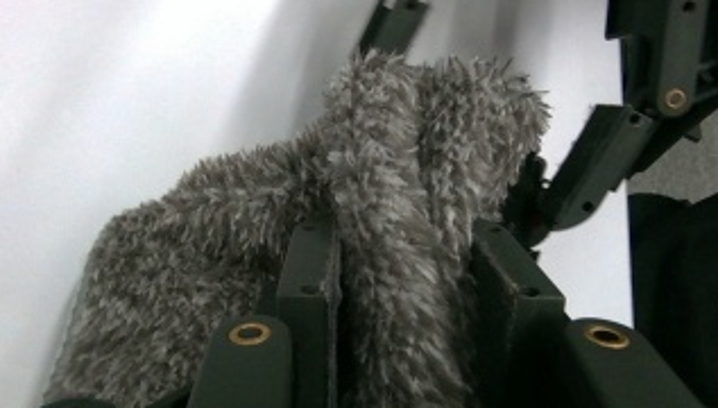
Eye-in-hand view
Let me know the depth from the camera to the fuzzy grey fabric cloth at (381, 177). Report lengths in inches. about 3.4 in
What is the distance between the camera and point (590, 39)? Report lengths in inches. about 10.2 in
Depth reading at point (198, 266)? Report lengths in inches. about 4.1 in
